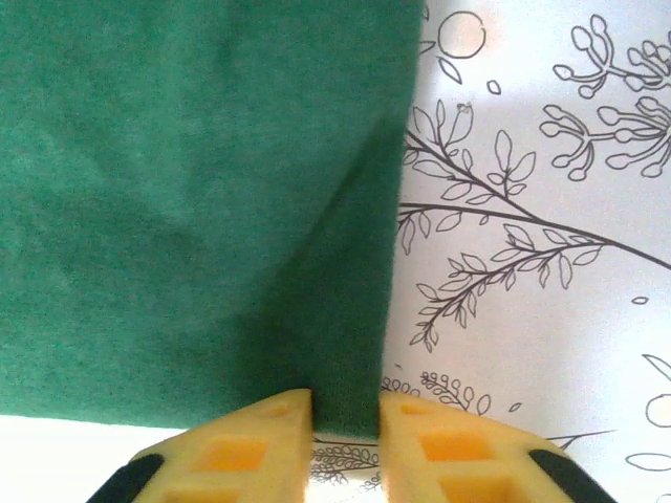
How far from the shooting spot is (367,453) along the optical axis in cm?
9.6

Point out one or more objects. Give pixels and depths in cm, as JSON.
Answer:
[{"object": "green cloth", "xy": [190, 210], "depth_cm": 8.8}]

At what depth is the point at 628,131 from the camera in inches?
3.10

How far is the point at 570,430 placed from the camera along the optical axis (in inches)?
3.54

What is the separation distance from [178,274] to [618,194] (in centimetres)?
9.3

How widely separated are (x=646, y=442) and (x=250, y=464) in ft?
0.279

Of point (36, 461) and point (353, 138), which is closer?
point (353, 138)

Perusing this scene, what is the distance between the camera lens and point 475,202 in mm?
84

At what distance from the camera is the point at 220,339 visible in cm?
9.2

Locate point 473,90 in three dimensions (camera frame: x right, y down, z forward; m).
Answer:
(0.027, -0.032, 0.080)

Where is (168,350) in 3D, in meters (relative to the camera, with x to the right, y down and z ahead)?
(-0.039, 0.023, 0.093)

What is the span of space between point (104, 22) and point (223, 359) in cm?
7.6

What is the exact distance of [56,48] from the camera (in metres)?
0.085

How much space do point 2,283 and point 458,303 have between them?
10.4 cm

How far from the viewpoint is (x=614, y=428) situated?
0.089 metres

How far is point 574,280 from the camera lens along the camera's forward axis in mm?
85
